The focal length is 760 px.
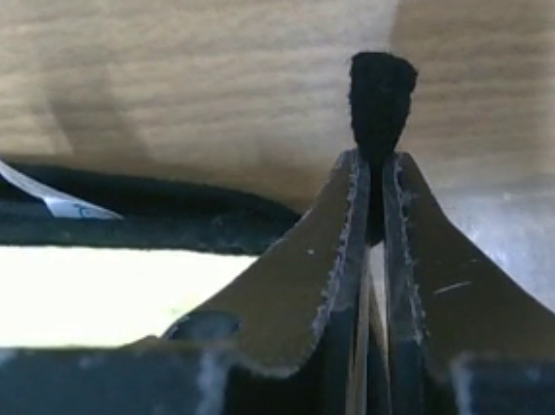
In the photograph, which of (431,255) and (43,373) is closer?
(43,373)

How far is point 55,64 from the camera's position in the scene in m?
0.19

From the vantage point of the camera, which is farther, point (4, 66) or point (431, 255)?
point (4, 66)

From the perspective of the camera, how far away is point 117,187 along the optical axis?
0.631 feet

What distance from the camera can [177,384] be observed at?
0.04 meters

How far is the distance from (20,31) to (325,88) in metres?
0.08

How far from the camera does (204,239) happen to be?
18.8cm

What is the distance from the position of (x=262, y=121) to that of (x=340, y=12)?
0.03m

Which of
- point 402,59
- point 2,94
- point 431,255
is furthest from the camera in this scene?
point 2,94

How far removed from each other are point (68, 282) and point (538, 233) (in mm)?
120

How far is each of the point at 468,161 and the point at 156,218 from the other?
0.08 m

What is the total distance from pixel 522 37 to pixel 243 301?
9.3cm

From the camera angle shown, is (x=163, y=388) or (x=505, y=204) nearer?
(x=163, y=388)

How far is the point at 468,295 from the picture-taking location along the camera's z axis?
83 millimetres

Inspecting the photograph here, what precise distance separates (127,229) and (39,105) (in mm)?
37

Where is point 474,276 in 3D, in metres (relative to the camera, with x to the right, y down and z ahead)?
(0.023, 0.008, 0.087)

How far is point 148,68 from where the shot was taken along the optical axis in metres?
0.18

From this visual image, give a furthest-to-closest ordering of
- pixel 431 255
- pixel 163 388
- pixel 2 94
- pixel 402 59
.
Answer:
pixel 2 94
pixel 402 59
pixel 431 255
pixel 163 388

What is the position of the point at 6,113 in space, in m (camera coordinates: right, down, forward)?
(-0.066, -0.024, 0.197)

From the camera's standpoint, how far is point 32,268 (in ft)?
0.69

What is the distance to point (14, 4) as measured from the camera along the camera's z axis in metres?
0.19

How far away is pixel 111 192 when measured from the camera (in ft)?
0.64

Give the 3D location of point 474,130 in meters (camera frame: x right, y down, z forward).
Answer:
(0.042, -0.017, 0.158)
